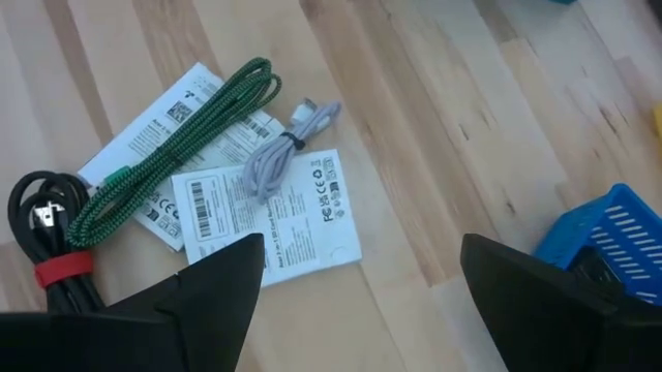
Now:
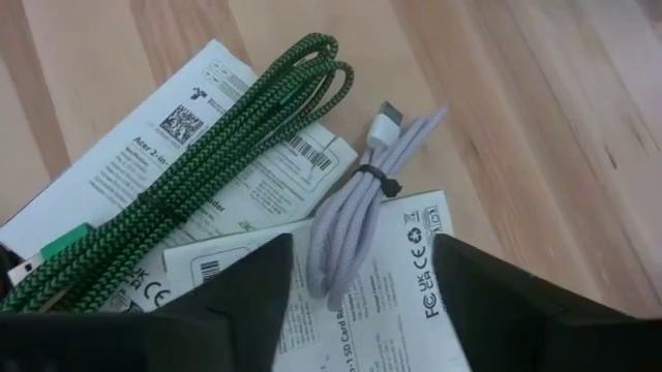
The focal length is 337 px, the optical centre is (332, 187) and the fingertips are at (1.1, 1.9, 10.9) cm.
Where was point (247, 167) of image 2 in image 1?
[218, 136]
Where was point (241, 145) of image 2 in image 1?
[214, 122]
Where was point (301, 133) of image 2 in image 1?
[251, 116]
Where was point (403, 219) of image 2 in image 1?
[310, 164]
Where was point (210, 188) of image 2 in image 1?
[196, 146]
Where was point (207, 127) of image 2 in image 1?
[194, 112]
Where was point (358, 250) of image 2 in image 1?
[277, 176]
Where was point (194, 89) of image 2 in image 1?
[187, 91]
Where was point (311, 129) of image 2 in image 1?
[257, 114]
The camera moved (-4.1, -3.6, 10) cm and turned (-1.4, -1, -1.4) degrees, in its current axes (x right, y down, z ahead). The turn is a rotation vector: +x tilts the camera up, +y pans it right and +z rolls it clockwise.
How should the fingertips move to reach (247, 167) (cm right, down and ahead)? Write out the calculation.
Same point in image 1: (218, 136)
Lens distortion: small
Corrected for the turn = (218, 136) rotated by (1.4, 1, 1.4) degrees = (225, 125)
Shift in y = 125 - 167 = -42 px
Pixels from centre = 125 - 187 = -62 px
Depth = (focal length * move down - pixels from centre * move ahead) / shift = (337 * (-3.6) - (-62) * 10) / (-42) = (-1213.2 - (-620)) / (-42) = -593.2 / (-42) = 14.1 cm
Right of the camera = (x - centre x) * depth / focal length = (247 - 332) * 14.1 / 337 = -3.6 cm
Down from the camera = (y - centre y) * depth / focal length = (167 - 187) * 14.1 / 337 = -0.8 cm
Offset = (right, down, depth) - fingertips = (-3.6, -0.8, 14.1) - (1.1, 1.9, 10.9) = (-4.7, -2.7, 3.2) cm
Between the fingers? no
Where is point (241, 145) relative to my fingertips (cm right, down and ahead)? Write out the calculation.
Same point in image 1: (214, 122)
Lens distortion: small
Corrected for the turn = (214, 122) rotated by (1.4, 1, 1.4) degrees = (222, 111)
Shift in y = 111 - 145 = -34 px
Pixels from centre = 111 - 187 = -76 px
Depth = (focal length * move down - pixels from centre * move ahead) / shift = (337 * (-3.6) - (-76) * 10) / (-34) = (-1213.2 - (-760)) / (-34) = -453.2 / (-34) = 13.3 cm
Right of the camera = (x - centre x) * depth / focal length = (241 - 332) * 13.3 / 337 = -3.6 cm
Down from the camera = (y - centre y) * depth / focal length = (145 - 187) * 13.3 / 337 = -1.7 cm
Offset = (right, down, depth) - fingertips = (-3.6, -1.7, 13.3) - (1.1, 1.9, 10.9) = (-4.7, -3.6, 2.4) cm
Between the fingers? no
